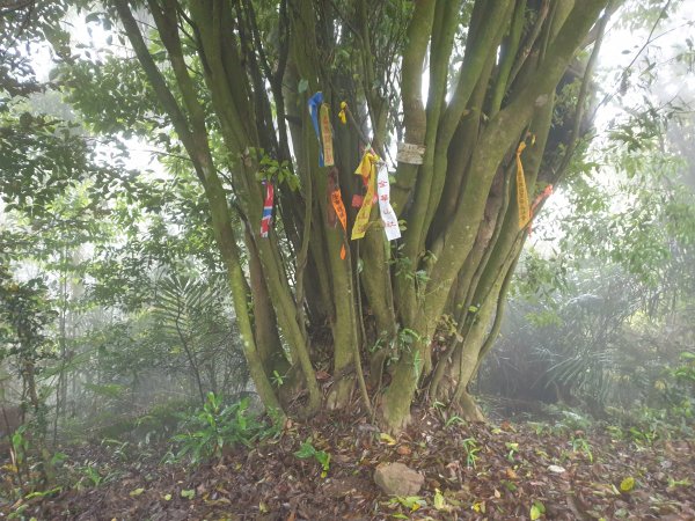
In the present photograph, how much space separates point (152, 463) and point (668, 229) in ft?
15.4

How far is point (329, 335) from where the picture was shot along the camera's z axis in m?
3.17

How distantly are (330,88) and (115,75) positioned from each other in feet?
7.22

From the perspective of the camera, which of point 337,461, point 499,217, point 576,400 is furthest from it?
point 576,400

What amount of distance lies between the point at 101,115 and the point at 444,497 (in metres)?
3.69

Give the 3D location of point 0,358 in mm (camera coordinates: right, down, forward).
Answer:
(-2074, 585, 2814)

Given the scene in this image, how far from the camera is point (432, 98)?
2504mm

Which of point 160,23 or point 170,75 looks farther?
point 170,75

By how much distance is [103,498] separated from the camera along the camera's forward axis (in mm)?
2633

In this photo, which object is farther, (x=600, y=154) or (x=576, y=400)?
(x=576, y=400)

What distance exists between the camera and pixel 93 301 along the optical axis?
5219mm

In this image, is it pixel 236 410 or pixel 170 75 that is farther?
pixel 170 75

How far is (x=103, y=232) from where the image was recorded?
223 inches

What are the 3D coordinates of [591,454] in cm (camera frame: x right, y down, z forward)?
(147, 117, 285)

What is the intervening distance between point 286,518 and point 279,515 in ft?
0.14

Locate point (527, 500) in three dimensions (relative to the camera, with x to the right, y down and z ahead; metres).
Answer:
(0.84, 1.12, 2.19)

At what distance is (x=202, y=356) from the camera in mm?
5266

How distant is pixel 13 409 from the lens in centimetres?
502

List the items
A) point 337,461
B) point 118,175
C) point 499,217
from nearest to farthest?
1. point 337,461
2. point 499,217
3. point 118,175

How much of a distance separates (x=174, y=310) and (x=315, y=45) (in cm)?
340

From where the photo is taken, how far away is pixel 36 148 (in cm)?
338

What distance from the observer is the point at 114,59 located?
3.85 meters

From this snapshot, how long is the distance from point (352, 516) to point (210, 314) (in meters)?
3.27
